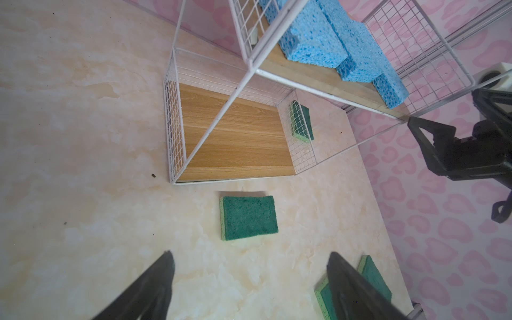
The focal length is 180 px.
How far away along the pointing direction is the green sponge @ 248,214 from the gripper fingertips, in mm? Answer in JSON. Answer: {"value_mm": 191}
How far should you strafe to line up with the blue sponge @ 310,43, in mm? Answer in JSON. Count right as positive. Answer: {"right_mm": 42}
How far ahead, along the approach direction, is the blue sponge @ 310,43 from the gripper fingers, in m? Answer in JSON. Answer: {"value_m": 0.085}
